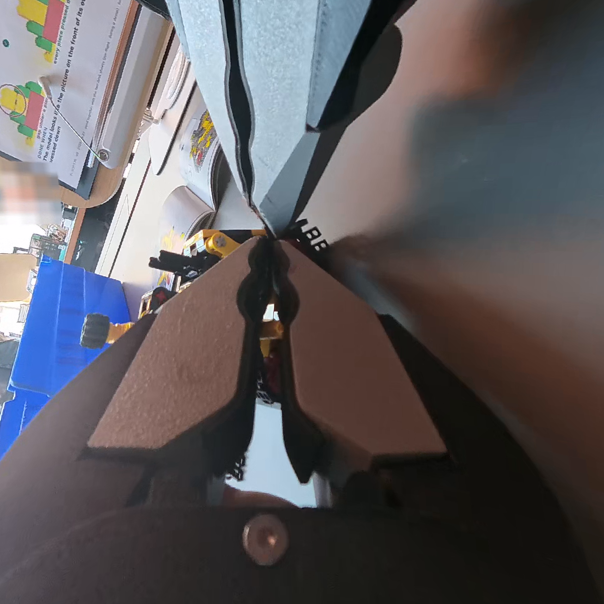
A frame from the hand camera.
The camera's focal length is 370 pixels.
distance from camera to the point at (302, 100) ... 8.9 cm
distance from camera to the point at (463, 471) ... 6.6 cm
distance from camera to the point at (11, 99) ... 33.9 cm
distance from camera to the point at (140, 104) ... 34.3 cm
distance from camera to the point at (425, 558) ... 5.2 cm
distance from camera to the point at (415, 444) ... 6.9 cm
